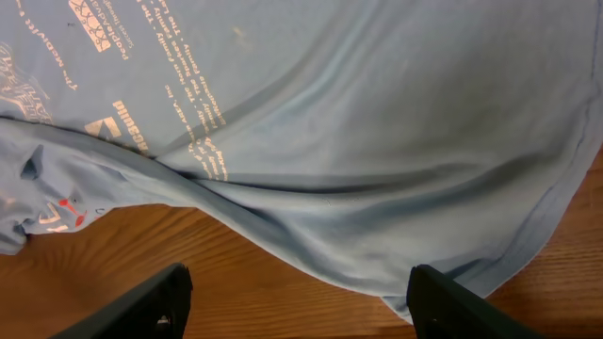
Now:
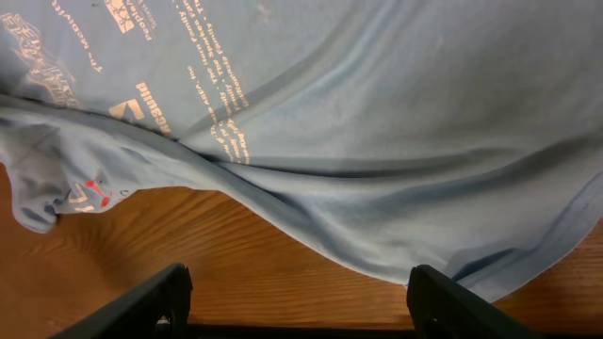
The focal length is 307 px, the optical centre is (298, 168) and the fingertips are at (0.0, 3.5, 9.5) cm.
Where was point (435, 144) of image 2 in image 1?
[406, 160]
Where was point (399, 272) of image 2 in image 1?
[376, 284]
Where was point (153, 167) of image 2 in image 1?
[129, 184]
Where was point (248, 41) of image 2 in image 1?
[224, 62]
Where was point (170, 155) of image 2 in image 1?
[147, 173]
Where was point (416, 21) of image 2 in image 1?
[383, 45]
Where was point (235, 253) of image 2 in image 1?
[214, 270]
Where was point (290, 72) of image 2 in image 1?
[266, 91]
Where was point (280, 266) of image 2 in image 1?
[259, 281]
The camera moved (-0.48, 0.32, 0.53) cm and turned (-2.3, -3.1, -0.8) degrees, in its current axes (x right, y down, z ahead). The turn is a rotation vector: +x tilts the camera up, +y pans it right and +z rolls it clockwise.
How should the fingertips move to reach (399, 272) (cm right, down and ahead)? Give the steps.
In image 1: (376, 284)
Lens distortion: small
Without the rotation = (376, 284) rotated by (2.3, 3.1, 0.8) degrees = (391, 273)
Parallax in x = 391 - 399 = -8 px, too small to triangulate
Depth by eye ≈ 25.8 cm
Right of the camera = (x - centre x) × depth / focal length = (399 - 298) × 25.8 / 307 = 8.5 cm
Down from the camera = (y - centre y) × depth / focal length = (272 - 168) × 25.8 / 307 = 8.7 cm
Offset = (right, down, depth) - fingertips = (8.5, 8.7, 25.8) - (0.0, 3.5, 9.5) = (8.5, 5.2, 16.3) cm
Would the fingertips close on that exact spot? no
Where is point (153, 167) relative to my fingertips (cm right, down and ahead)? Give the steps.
In image 1: (129, 184)
Lens distortion: small
Without the rotation = (129, 184) rotated by (2.3, 3.1, 0.8) degrees = (150, 169)
Parallax in x = 150 - 153 = -3 px, too small to triangulate
Depth by eye ≈ 30.7 cm
Right of the camera ≈ -14.7 cm
Down from the camera ≈ -0.1 cm
Offset = (right, down, depth) - fingertips = (-14.7, -0.1, 30.7) - (0.0, 3.5, 9.5) = (-14.7, -3.6, 21.2) cm
Would the fingertips close on that exact spot? no
